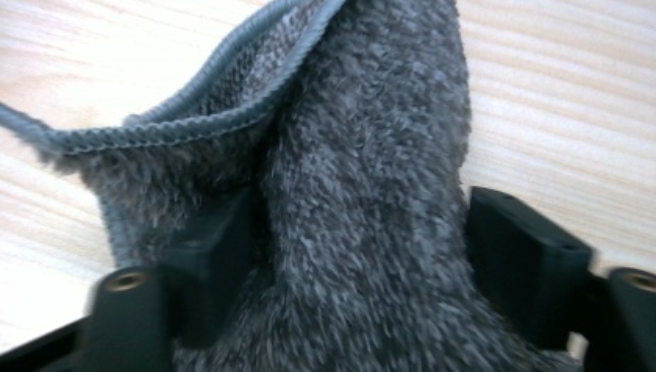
Farther one, the grey towel at (366,155) or the wooden table at (575,93)?

the wooden table

Determine whether pixel (196,343) or pixel (74,194) is closer to the camera.

pixel (196,343)

How far away does pixel (502,93) sit from the point where this was shot? No need to be exact.

5 in

Would you say pixel (424,63) or pixel (524,180) is farther from the camera?

pixel (524,180)

Along the viewing direction, how far away is pixel (274,74)? No need to be exact.

3 in

